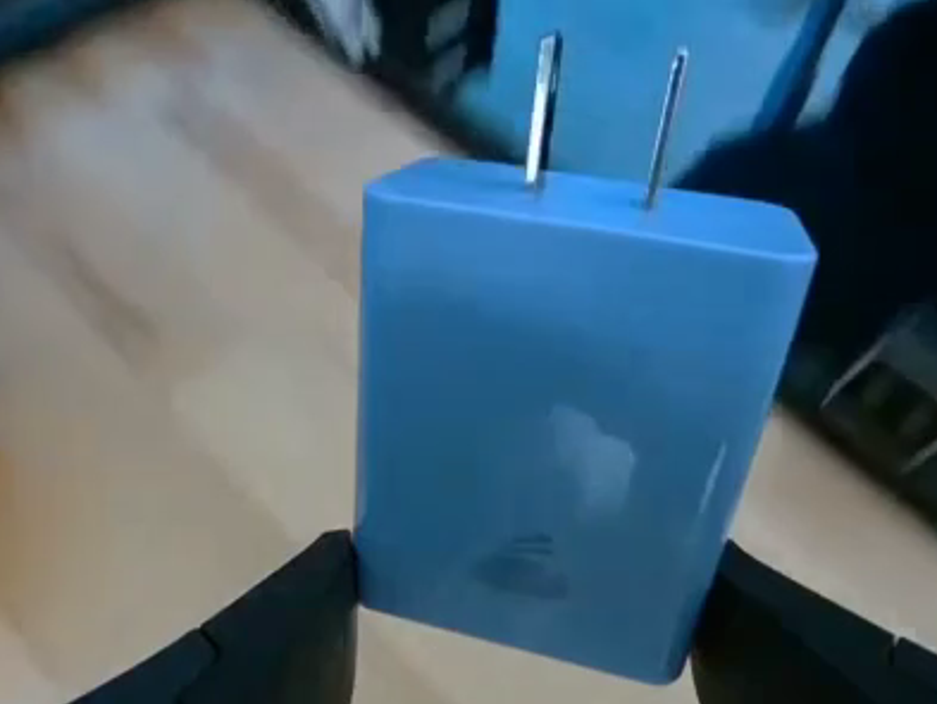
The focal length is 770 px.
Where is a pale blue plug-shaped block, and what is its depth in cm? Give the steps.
Position in the image: (578, 318)
Edge pixels: (364, 357), (752, 454)
Size in pixels = sqrt((752 - 364)^2 + (454 - 357)^2) = 400 px
Real size ≈ 4.3 cm
Depth = focal length * real size / size in pixels = 770 * 4.3 / 400 = 8.3 cm
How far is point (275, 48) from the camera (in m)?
0.411
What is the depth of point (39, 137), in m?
0.372
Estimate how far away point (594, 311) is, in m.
0.078
